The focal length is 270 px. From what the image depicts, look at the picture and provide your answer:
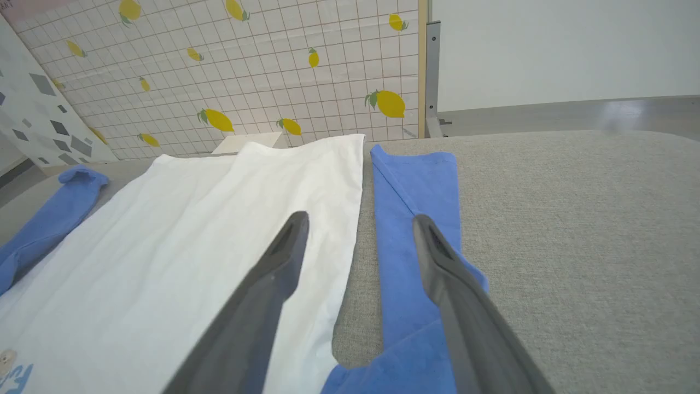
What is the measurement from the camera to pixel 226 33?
758 millimetres

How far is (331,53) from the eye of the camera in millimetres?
757

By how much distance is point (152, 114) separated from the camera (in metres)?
0.982

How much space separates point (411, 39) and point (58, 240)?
79.6 cm

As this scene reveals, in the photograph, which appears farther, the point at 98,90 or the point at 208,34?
the point at 98,90

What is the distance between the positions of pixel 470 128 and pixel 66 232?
1117 millimetres

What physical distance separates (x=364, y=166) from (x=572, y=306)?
0.733 ft

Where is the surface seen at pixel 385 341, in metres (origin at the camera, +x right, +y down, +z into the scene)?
(0.022, 0.088, 0.163)

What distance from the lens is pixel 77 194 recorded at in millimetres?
358

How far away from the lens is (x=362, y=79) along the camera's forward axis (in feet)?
2.594

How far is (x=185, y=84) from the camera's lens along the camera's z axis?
34.73 inches

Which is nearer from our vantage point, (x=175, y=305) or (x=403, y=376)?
(x=403, y=376)

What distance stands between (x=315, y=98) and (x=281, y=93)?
0.359ft

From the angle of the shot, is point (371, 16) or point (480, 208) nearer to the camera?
point (480, 208)

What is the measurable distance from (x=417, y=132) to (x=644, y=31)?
0.716m

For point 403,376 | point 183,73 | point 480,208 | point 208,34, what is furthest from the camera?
point 183,73

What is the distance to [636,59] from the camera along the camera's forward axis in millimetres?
784

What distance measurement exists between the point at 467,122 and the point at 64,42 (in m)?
1.418

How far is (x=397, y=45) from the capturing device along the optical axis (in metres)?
0.717

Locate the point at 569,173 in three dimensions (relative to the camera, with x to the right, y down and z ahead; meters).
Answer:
(0.218, -0.023, 0.262)

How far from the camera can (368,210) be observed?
259 mm

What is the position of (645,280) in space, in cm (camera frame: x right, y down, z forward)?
(19.8, 5.6, 17.0)

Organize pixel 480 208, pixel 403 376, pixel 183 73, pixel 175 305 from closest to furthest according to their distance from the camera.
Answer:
pixel 403 376 < pixel 175 305 < pixel 480 208 < pixel 183 73
